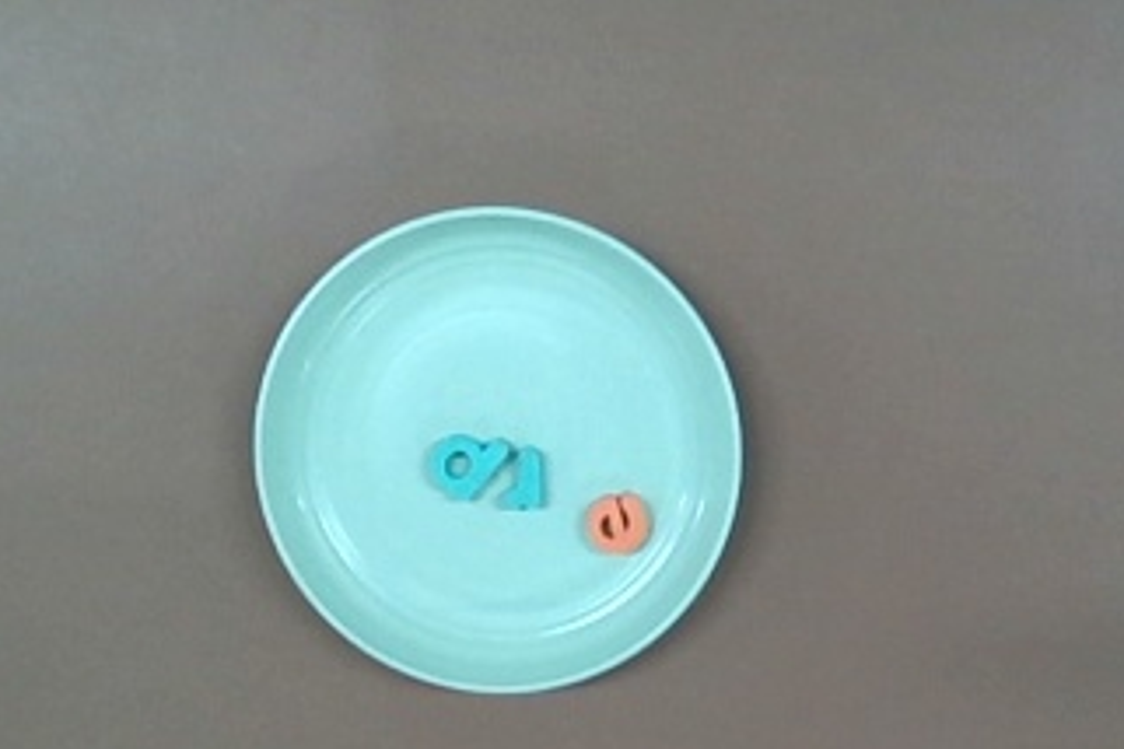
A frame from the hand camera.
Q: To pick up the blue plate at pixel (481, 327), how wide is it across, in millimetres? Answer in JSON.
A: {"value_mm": 198}
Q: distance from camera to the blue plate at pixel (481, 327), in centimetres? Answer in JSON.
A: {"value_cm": 56.2}
